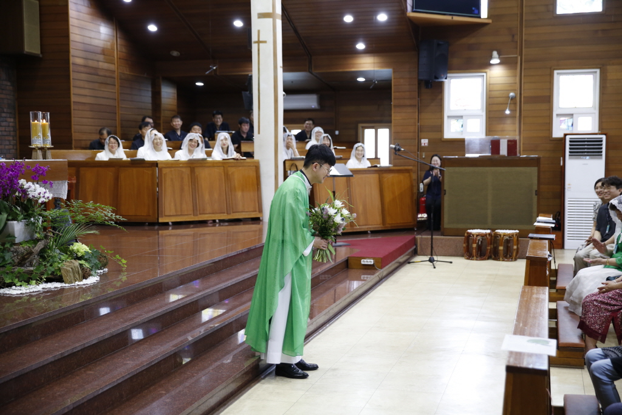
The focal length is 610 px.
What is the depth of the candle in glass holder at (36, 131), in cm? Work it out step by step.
Opposite edges: (35, 111), (36, 146)
Physical size ~ 31.0 cm
Apparent size = sqrt((36 - 35)**2 + (146 - 111)**2) = 35 px
Depth = focal length * physical size / apparent size = 610 * 31.0 / 35 = 540.3 cm
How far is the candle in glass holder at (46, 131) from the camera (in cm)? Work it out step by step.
Opposite edges: (44, 111), (47, 147)
Physical size ~ 32.2 cm
Apparent size = sqrt((47 - 44)**2 + (147 - 111)**2) = 36 px
Depth = focal length * physical size / apparent size = 610 * 32.2 / 36 = 545.6 cm
